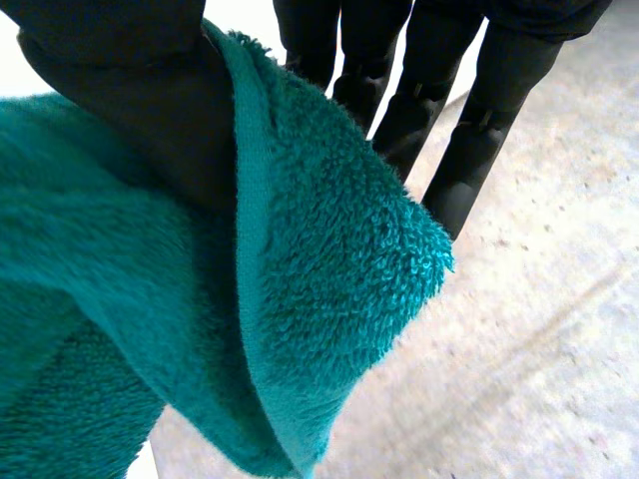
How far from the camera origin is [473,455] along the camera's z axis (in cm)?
57.8

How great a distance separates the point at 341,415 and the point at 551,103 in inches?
34.04

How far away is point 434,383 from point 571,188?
19.28 inches

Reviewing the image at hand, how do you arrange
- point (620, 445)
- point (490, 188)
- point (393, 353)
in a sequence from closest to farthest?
1. point (620, 445)
2. point (393, 353)
3. point (490, 188)

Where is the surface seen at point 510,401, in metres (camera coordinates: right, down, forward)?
(0.302, 0.257, 0.605)

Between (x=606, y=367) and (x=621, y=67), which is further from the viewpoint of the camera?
(x=621, y=67)

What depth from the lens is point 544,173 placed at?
0.832m

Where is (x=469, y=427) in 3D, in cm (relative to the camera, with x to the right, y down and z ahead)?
(23.7, 29.5, 60.1)

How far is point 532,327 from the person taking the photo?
2.159ft

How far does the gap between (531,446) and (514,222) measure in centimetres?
41.0

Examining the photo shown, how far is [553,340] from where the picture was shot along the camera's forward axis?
2.090ft

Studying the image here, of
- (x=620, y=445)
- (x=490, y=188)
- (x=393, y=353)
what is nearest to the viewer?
(x=620, y=445)

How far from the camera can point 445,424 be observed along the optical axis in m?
0.613

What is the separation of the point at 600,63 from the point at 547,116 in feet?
0.742

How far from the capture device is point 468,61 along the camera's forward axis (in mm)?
980

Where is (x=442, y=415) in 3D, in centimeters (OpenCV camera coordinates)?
(20.1, 28.5, 62.2)

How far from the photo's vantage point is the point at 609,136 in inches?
33.03

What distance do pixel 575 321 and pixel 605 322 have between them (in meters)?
0.042

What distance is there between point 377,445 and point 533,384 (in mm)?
262

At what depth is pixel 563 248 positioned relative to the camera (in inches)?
28.45

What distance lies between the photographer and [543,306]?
26.45 inches
